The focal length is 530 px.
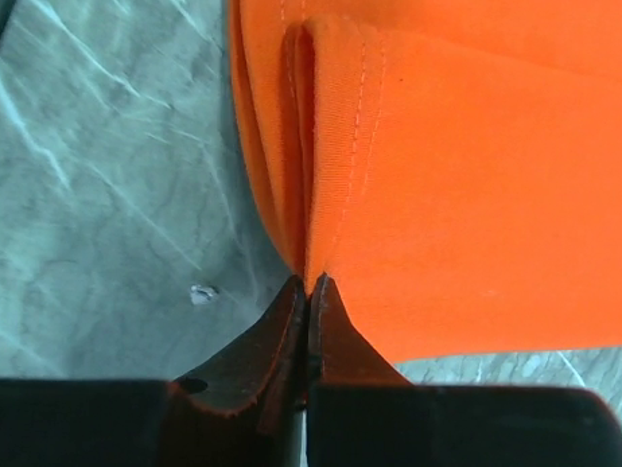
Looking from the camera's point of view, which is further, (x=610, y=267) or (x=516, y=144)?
(x=610, y=267)

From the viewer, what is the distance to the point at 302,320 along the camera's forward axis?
0.111 metres

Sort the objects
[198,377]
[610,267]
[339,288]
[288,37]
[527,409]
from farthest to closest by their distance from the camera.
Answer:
[610,267] → [339,288] → [288,37] → [198,377] → [527,409]

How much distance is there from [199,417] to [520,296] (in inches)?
6.62

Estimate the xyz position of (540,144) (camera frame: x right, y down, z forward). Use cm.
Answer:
(7.6, -3.0, 17.3)

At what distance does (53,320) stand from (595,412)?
151 mm

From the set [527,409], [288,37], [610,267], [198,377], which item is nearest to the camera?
[527,409]

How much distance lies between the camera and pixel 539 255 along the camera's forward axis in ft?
0.607

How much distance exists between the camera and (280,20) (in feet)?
0.459

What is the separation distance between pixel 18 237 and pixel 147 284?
0.036m

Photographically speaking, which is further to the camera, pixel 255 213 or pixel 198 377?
pixel 255 213

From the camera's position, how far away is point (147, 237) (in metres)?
0.151

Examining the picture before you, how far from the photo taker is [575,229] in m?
0.187

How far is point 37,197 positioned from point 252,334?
7.7cm

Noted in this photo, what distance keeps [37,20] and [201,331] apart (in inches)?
3.75

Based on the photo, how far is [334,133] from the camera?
0.149m

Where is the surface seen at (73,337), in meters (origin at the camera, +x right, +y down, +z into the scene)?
(-0.069, 0.030, 0.155)

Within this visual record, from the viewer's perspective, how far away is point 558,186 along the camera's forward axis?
7.07 inches

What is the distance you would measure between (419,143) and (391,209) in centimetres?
2.2

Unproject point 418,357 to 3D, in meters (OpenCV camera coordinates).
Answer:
(0.038, 0.044, 0.187)

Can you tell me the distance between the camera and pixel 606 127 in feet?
0.583

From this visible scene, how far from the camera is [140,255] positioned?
15.2 cm

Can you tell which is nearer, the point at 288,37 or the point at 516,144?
the point at 288,37
